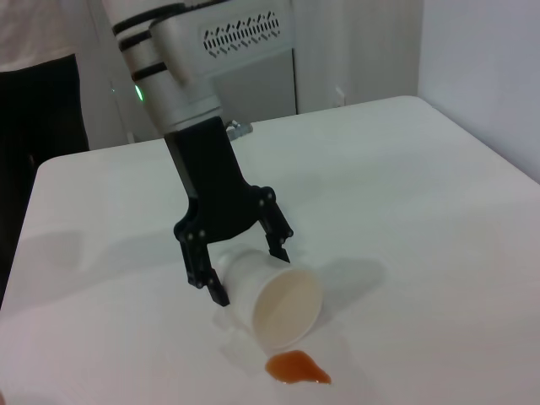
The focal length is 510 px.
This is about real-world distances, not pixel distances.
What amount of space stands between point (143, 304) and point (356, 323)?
0.677 feet

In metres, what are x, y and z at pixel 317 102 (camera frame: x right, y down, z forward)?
(0.124, -0.299, 1.511)

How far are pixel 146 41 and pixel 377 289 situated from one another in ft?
1.028

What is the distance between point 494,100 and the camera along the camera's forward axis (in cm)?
71.2

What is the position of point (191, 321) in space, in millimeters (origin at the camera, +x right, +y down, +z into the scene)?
(-79, 110, 480)

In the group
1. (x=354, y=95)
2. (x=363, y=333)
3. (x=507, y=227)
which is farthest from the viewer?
(x=354, y=95)

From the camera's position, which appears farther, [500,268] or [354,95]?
[354,95]

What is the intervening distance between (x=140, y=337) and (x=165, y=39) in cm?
27.3

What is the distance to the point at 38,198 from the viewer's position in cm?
68.0

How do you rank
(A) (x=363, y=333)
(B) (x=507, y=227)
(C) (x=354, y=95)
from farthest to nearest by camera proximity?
1. (C) (x=354, y=95)
2. (B) (x=507, y=227)
3. (A) (x=363, y=333)

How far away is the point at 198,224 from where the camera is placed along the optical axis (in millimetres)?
385

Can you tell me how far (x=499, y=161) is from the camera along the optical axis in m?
0.693

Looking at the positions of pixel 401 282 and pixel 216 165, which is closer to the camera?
pixel 216 165

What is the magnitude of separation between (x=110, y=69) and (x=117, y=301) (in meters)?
1.254

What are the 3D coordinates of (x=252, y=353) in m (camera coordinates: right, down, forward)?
(-0.020, 0.130, 0.445)

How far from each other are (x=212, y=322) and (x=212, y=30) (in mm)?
268

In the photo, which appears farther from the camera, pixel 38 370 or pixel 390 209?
pixel 390 209

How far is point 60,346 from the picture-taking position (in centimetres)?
46.5

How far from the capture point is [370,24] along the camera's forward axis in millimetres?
1051

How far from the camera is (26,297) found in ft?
1.712

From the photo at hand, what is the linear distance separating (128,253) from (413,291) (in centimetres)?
30.7

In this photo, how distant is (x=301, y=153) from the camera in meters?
0.742

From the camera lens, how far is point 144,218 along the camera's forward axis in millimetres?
625
